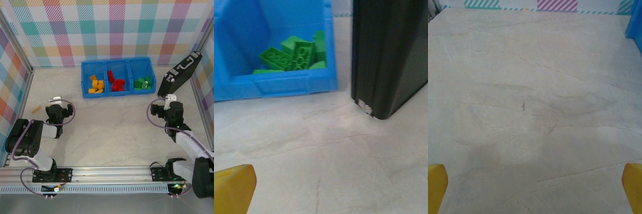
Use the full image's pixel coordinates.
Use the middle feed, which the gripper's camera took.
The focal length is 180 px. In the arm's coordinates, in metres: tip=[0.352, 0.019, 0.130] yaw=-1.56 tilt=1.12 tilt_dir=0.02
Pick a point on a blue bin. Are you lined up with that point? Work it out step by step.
Blue bin: at (278, 84)
Spot straight below the gripper: (345, 207)
Offset right in the image ~ -0.084 m
Offset up in the image ~ 0.140 m
Image right, in the arm's axes = (cos(yaw), sin(yaw)) = (cos(-1.56), sin(-1.56)) = (0.011, -1.000)
Image up, in the arm's axes = (-sin(yaw), cos(yaw)) = (1.000, 0.011)
Move = offset right * image right + offset up * image up = -0.084 * (0.011, -1.000) + 0.140 * (1.000, 0.011) = (0.139, 0.086) m
Target = tip + move = (0.352, 0.019) + (0.139, 0.086) = (0.491, 0.105) m
Length of the move = sqrt(0.139**2 + 0.086**2) = 0.163 m
Lined up (within 0.02 m)? 0.163 >= 0.02, so no
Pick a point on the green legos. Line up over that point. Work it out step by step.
Green legos: at (297, 54)
Spot straight below the gripper: (345, 207)
Offset right in the image ~ -0.072 m
Offset up in the image ~ 0.217 m
Image right, in the arm's axes = (cos(yaw), sin(yaw)) = (cos(-1.56), sin(-1.56)) = (0.011, -1.000)
Image up, in the arm's axes = (-sin(yaw), cos(yaw)) = (1.000, 0.011)
Move = offset right * image right + offset up * image up = -0.072 * (0.011, -1.000) + 0.217 * (1.000, 0.011) = (0.216, 0.074) m
Target = tip + move = (0.352, 0.019) + (0.216, 0.074) = (0.568, 0.093) m
Length of the move = sqrt(0.216**2 + 0.074**2) = 0.228 m
Lined up before the move (within 0.02 m)? 0.228 >= 0.02, so no
